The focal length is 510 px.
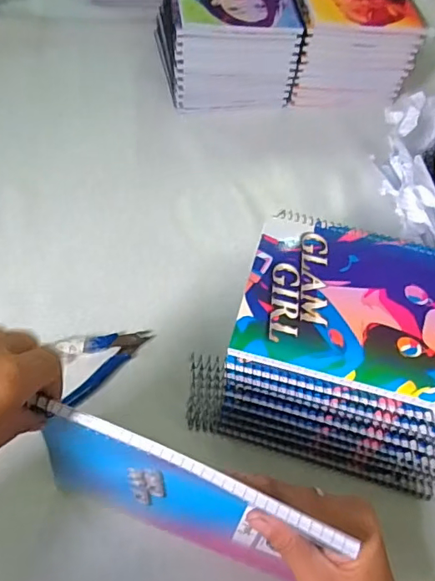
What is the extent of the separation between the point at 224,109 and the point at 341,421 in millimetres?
486

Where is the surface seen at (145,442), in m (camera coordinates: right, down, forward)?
(-0.040, 0.084, 0.277)

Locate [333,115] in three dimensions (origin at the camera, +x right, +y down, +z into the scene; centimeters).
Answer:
(16.4, -24.7, 72.8)

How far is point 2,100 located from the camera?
685 millimetres

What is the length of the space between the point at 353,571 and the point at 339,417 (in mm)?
115

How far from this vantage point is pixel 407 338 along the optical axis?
1.240 ft

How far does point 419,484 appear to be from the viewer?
1.316 feet

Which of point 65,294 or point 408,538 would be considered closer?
point 408,538

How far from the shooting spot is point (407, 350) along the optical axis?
1.223ft

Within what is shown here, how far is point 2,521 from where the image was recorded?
1.230ft

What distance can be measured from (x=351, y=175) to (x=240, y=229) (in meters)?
0.18

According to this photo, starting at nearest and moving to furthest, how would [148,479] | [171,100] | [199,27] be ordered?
[148,479]
[199,27]
[171,100]

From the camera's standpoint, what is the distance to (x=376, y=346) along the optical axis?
1.217 ft

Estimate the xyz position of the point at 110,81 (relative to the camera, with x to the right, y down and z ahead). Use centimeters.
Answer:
(-14.9, -29.2, 71.5)

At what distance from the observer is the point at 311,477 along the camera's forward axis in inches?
16.36

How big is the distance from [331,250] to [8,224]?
0.35 metres

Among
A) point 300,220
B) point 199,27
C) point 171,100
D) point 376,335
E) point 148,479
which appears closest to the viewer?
point 148,479

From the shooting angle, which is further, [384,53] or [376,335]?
[384,53]

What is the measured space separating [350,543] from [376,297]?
7.71 inches

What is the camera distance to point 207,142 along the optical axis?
66.5 centimetres

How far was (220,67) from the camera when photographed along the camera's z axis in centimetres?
65.2

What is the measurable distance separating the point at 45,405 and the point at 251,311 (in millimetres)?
165
